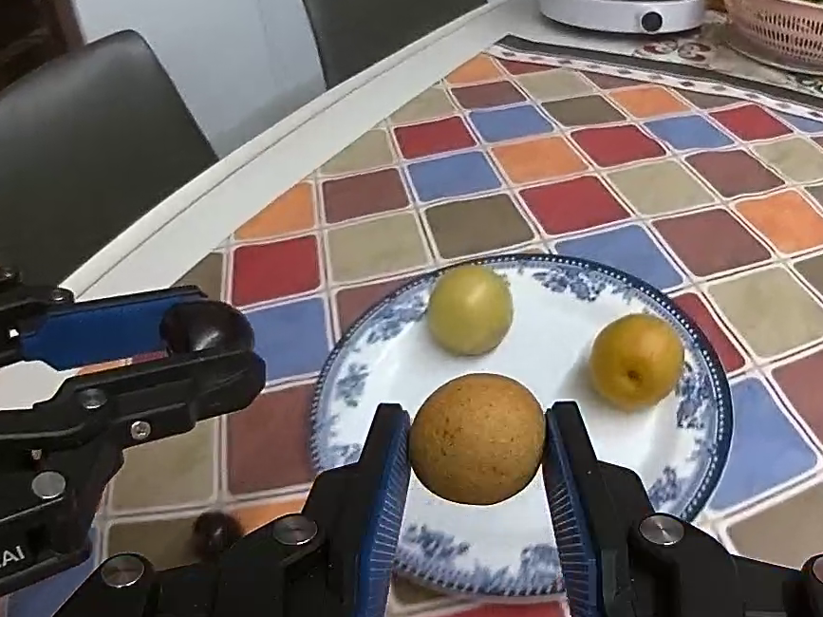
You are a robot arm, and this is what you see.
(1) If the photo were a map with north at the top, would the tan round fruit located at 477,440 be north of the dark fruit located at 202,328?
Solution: no
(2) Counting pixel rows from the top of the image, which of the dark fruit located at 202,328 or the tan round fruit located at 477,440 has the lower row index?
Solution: the dark fruit
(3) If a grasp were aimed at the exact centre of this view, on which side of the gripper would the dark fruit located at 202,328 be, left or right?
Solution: left
